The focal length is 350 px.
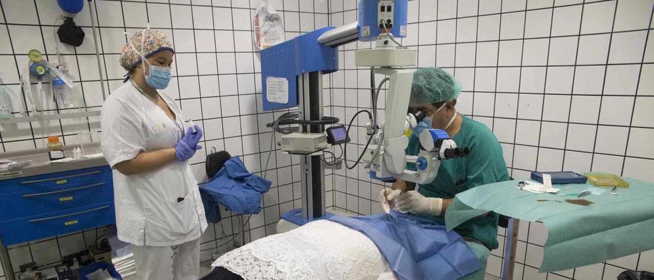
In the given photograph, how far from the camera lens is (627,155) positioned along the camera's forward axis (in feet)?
5.89

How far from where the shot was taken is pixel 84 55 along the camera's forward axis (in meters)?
2.13

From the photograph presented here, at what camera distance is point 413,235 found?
1.40 metres

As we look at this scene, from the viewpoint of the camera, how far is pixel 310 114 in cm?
213

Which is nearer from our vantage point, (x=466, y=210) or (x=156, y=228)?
(x=466, y=210)

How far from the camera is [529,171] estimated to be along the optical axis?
2135 millimetres

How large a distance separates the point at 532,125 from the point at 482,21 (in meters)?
0.71

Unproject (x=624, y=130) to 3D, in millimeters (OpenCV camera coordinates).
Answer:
(1533, -51, 1785)

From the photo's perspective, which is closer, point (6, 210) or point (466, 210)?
point (466, 210)

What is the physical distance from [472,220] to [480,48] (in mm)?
1183

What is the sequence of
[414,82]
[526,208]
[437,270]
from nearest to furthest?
[526,208], [437,270], [414,82]

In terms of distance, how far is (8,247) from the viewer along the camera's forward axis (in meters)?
2.06

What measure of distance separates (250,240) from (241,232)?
9.6 inches

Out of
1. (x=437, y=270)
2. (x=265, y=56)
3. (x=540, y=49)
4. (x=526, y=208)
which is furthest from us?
(x=265, y=56)

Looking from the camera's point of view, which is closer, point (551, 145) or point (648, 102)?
point (648, 102)

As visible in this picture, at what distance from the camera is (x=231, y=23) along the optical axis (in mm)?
2605

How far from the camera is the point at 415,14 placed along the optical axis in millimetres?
2484

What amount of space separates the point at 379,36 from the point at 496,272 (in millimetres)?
1967

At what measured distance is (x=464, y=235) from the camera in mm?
1566

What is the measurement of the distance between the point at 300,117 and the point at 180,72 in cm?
97

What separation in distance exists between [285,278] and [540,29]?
6.22 feet

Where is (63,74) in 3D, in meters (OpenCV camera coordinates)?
(-1.56, -0.38, 2.04)

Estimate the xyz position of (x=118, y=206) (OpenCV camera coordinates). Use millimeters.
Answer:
(-1049, 335, 1739)
